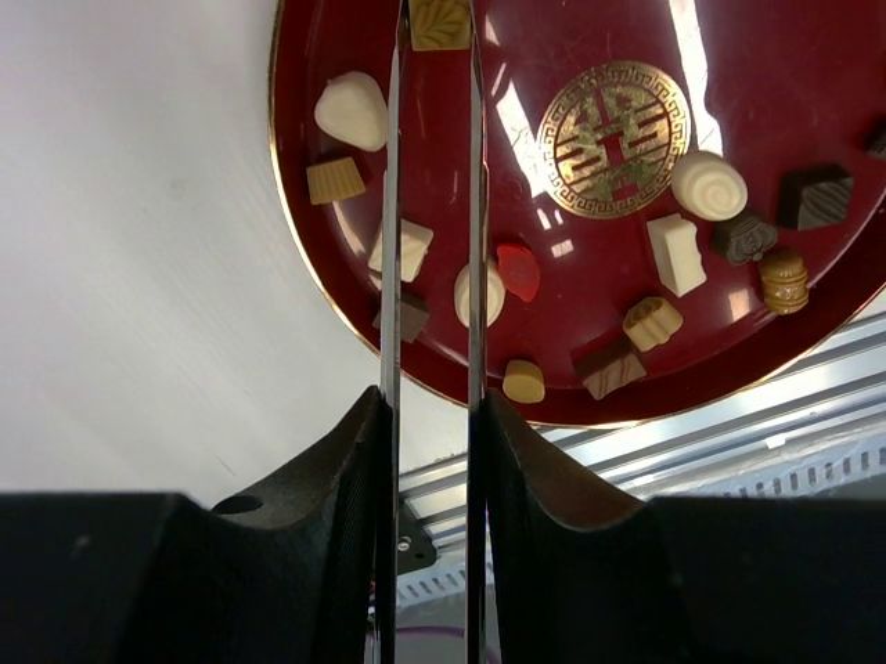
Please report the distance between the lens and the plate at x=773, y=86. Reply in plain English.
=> It's 23.6 cm away.
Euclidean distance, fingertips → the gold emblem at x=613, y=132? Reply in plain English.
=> The gap is 16.8 cm.
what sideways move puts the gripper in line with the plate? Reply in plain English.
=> It comes to 14.9 cm to the right.
